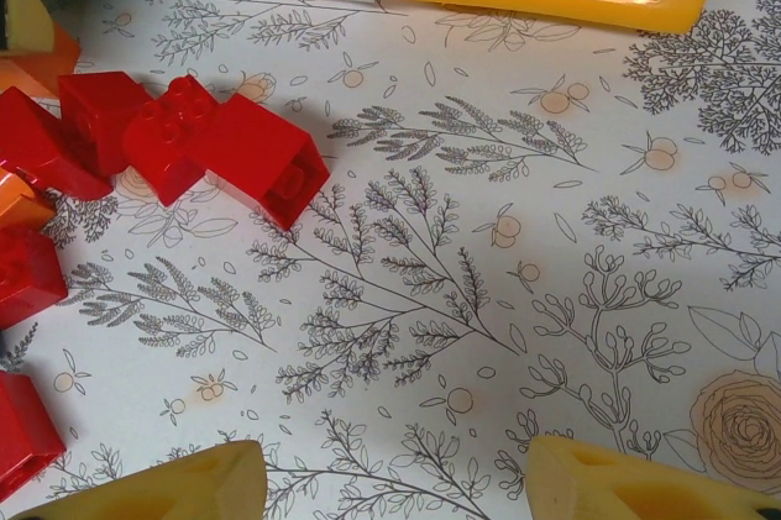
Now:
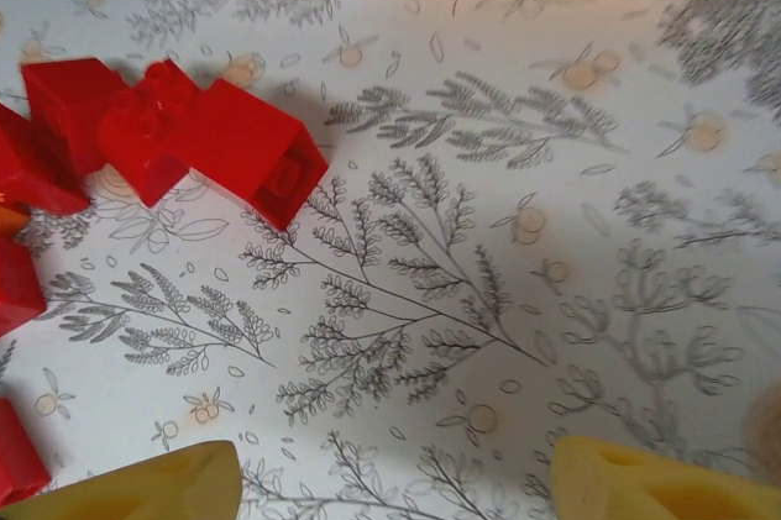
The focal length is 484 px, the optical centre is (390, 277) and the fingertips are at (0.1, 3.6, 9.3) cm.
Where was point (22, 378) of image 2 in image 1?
[43, 358]
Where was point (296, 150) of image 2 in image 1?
[302, 159]
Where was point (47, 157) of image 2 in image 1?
[77, 160]
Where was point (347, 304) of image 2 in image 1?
[343, 297]
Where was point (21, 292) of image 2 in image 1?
[45, 279]
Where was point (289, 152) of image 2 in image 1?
[296, 161]
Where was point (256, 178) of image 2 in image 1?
[266, 182]
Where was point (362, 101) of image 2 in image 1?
[362, 118]
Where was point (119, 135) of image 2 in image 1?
[143, 141]
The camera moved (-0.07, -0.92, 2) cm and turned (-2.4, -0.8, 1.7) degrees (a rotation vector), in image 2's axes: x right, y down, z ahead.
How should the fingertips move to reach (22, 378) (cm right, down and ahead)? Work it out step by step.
Same point in image 1: (43, 358)
Lens distortion: small
With the camera's turn undone = (43, 358) rotated by (2.4, 0.8, -1.7) degrees = (58, 347)
Parallax in x = 58 - 22 = 36 px
Pixels from centre = 58 - 390 = -332 px
Depth = (focal length · move right - pixels from centre · move ahead) / parallax = (484 · (-0.07) - (-332) · 2) / 36 = (-33.88 - (-664)) / 36 = 630.12 / 36 = 17.5 cm
Right of the camera ≈ -13.5 cm
Down from the camera ≈ 3.7 cm
Offset = (right, down, depth) - fingertips = (-13.5, 3.7, 17.5) - (0.1, 3.6, 9.3) = (-13.6, 0.1, 8.2) cm
Between the fingers? no
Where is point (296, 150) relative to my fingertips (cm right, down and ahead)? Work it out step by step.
Same point in image 1: (302, 159)
Lens distortion: small
With the camera's turn undone = (302, 159) rotated by (2.4, 0.8, -1.7) degrees = (304, 140)
Parallax in y = 140 - 150 = -10 px
Pixels from centre = 140 - 277 = -137 px
Depth = (focal length · move down - pixels from centre · move ahead) / parallax = (484 · (-0.92) - (-137) · 2) / (-10) = (-445.28 - (-274)) / (-10) = -171.28 / (-10) = 17.1 cm
Right of the camera = (x - centre x) · depth / focal length = (296 - 390) · 17.1 / 484 = -3.3 cm
Down from the camera = (y - centre y) · depth / focal length = (150 - 277) · 17.1 / 484 = -4.5 cm
Offset = (right, down, depth) - fingertips = (-3.3, -4.5, 17.1) - (0.1, 3.6, 9.3) = (-3.4, -8.1, 7.8) cm
Between the fingers? no
